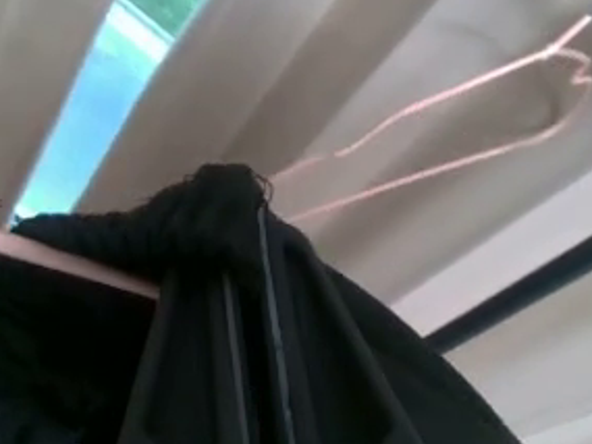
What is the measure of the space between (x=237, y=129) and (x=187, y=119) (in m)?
0.060

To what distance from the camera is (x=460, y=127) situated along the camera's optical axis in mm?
628

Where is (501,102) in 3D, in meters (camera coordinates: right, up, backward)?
(0.169, 0.099, -0.600)

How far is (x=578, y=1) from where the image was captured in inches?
21.36

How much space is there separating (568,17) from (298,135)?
25.8 centimetres

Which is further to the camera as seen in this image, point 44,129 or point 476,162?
point 44,129

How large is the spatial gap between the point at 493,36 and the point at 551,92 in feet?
0.214

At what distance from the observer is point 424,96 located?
0.622 metres

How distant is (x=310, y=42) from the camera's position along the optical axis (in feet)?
2.203

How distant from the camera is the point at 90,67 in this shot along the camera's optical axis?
78.7cm

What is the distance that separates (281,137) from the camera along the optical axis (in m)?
0.715

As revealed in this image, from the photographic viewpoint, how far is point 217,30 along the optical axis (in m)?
0.669

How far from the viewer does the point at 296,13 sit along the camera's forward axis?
0.653 metres

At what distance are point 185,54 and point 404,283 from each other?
33.2 centimetres

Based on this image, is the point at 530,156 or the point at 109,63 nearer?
the point at 530,156

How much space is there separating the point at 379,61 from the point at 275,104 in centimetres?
14.5

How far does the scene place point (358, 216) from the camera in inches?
29.67

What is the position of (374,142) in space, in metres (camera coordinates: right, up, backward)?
(0.073, 0.076, -0.669)

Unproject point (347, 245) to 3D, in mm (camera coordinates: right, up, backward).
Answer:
(56, -29, -774)

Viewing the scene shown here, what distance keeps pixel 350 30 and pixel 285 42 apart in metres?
0.074

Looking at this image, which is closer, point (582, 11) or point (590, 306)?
point (582, 11)
